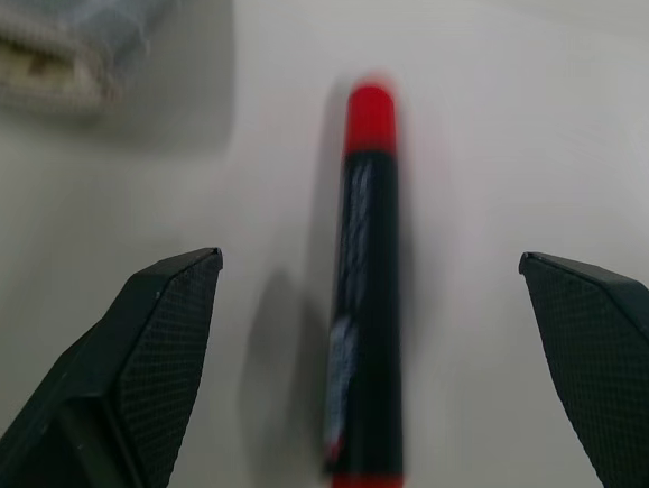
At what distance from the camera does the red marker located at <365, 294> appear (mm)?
118 millimeters
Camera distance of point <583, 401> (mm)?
77 millimeters
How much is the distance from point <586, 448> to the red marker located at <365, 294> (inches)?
2.3 inches
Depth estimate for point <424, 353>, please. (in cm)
12.4 centimeters
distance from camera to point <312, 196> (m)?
0.148 meters
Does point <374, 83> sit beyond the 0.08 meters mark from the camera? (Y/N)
Y
